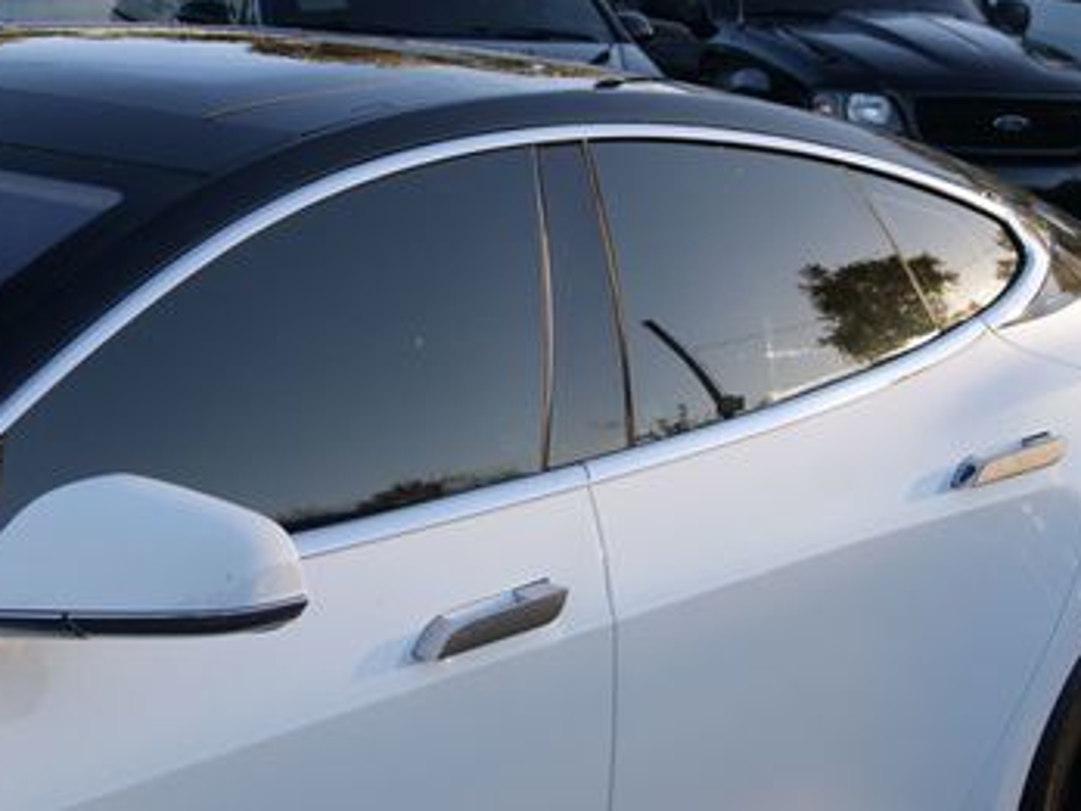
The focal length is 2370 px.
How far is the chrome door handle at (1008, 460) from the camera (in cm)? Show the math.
Edge pixels: (951, 481), (1065, 443)
Real span ≈ 15.8 cm
Span in pixels = √((1065 − 951)² + (481 − 443)²) = 120 px
Depth = focal length × real span ÷ span in pixels = 2370 × 15.8 ÷ 120 = 312.1 cm
